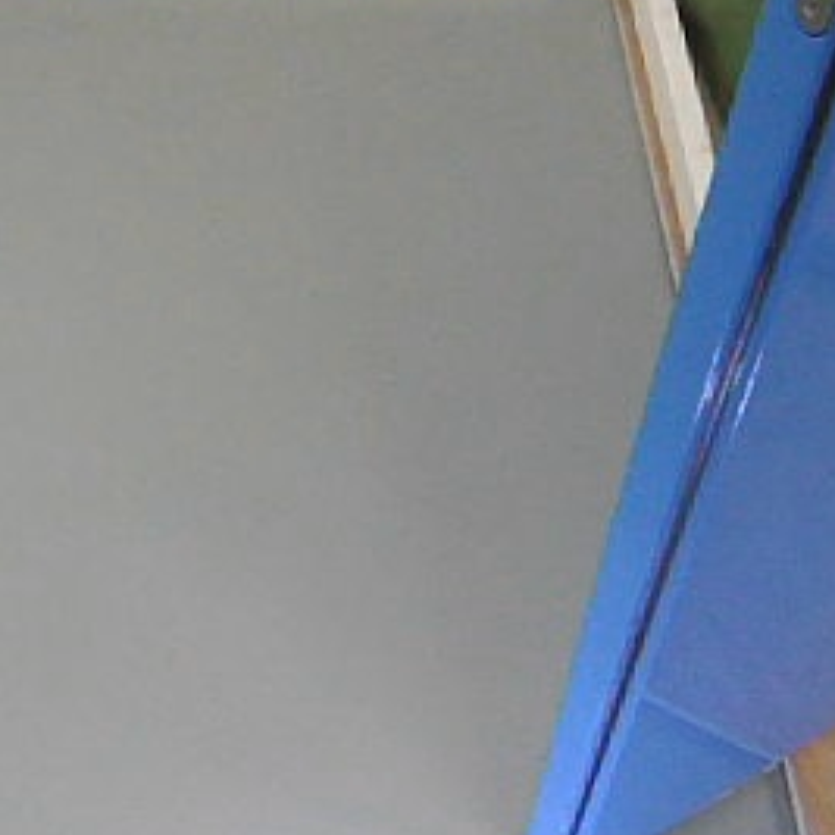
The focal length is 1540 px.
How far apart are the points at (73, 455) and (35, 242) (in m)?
0.319
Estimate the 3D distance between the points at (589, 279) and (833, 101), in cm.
111.6
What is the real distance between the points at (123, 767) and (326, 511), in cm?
32.6
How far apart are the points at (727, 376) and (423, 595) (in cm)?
74.4
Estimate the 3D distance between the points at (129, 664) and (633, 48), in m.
1.038
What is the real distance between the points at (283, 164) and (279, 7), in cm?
32.5
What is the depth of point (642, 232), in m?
1.785
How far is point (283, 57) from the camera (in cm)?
202.6
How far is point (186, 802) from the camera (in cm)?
135.7
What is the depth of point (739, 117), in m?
0.675
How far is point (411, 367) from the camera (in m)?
1.668
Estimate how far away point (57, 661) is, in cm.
144.7
